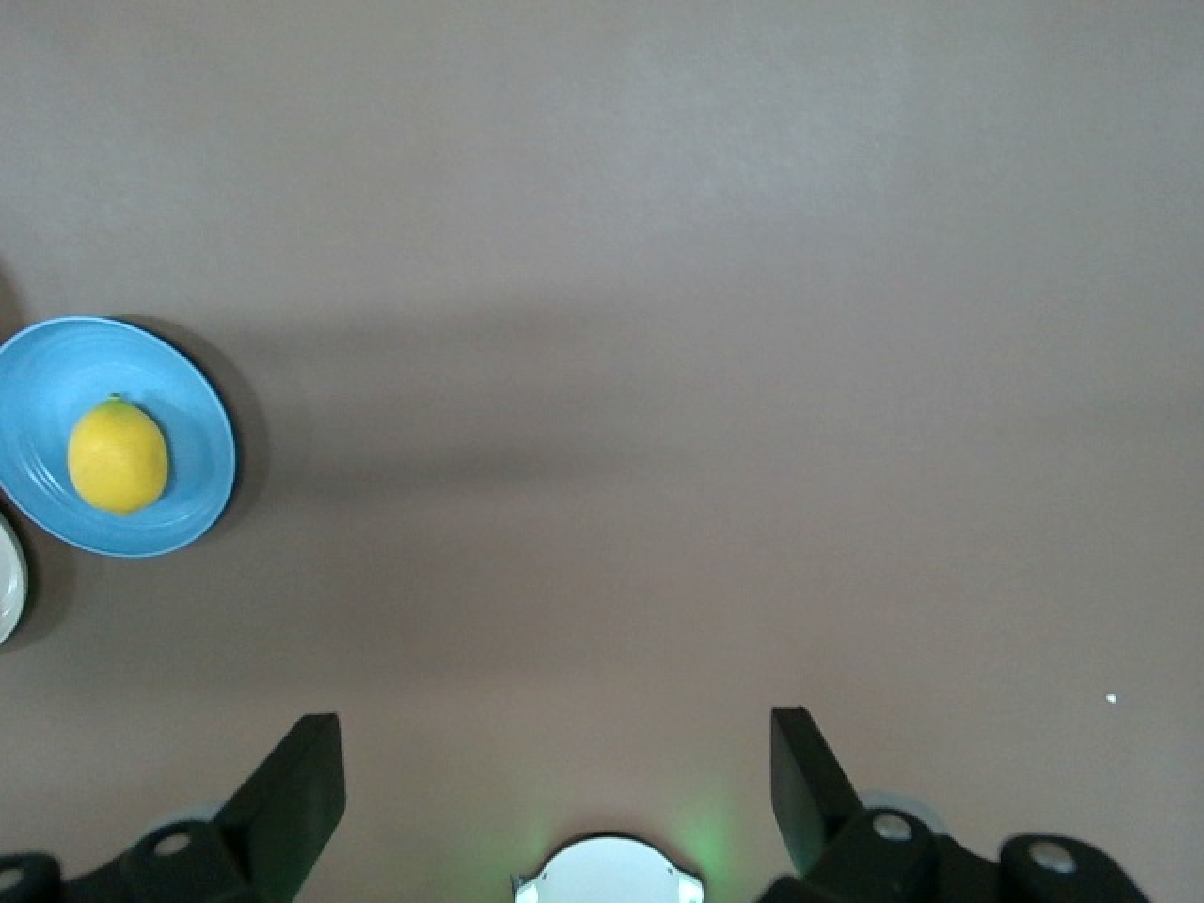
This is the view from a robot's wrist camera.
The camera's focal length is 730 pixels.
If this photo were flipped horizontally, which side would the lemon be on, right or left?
right
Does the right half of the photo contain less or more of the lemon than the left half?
less
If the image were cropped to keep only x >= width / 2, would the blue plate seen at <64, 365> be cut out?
yes
